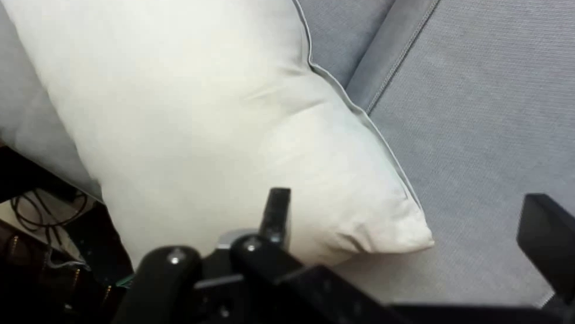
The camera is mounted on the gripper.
Q: What distance separates the point at column 223, row 46 from the camera, in cm? A rough figure will do. Number only.
A: 30
Q: What's the distance from my viewpoint to the point at column 514, row 172, in cm? A rough figure will do. Number only.
A: 34
Q: What's the camera depth reading for the flat-topped armrest seen at column 525, row 102, in cm? A rough figure will do. Number only.
A: 32
Q: Camera distance of the point at column 168, row 109, in cm? A rough figure will do. Number only.
A: 31
Q: What's the camera depth reading for the point at column 400, row 23, in cm? A rough figure will do. Number only.
A: 37
